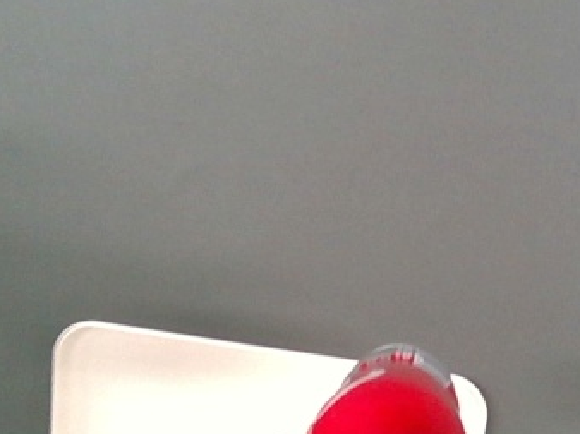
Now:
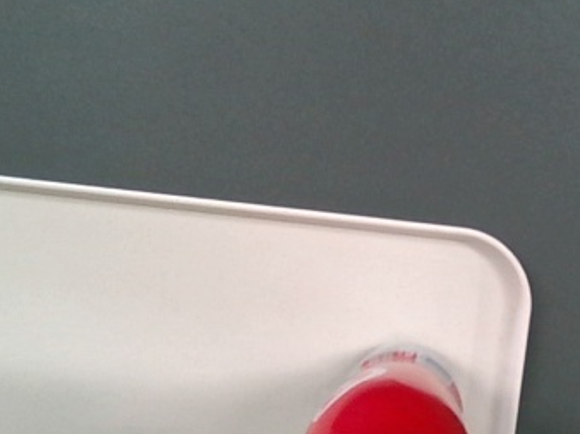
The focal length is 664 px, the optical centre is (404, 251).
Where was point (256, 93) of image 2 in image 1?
[335, 299]
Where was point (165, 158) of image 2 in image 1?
[286, 331]
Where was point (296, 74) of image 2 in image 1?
[356, 290]
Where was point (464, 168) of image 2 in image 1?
[448, 341]
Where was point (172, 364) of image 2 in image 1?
out of view
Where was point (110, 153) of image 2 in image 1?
[257, 328]
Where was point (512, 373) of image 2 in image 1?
out of view
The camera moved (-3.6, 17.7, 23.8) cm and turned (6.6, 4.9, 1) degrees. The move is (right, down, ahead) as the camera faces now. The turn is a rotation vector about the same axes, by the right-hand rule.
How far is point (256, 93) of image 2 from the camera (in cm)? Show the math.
In image 1: (335, 299)
Lens distortion: small
Corrected for the turn = (335, 299) rotated by (-6.6, -4.9, -1) degrees = (277, 380)
Shift in y = 380 - 93 = 287 px
Pixels from centre = 380 - 251 = 129 px
Depth = (focal length * move down - pixels from centre * move ahead) / shift = (664 * 17.7 - 129 * 23.8) / 287 = (11752.8 - 3070.2) / 287 = 8682.6 / 287 = 30.3 cm
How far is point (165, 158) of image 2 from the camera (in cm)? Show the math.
In image 1: (286, 331)
Lens distortion: small
Corrected for the turn = (286, 331) rotated by (-6.6, -4.9, -1) degrees = (225, 415)
Shift in y = 415 - 158 = 257 px
Pixels from centre = 415 - 251 = 164 px
Depth = (focal length * move down - pixels from centre * move ahead) / shift = (664 * 17.7 - 164 * 23.8) / 257 = (11752.8 - 3903.2) / 257 = 7849.6 / 257 = 30.5 cm
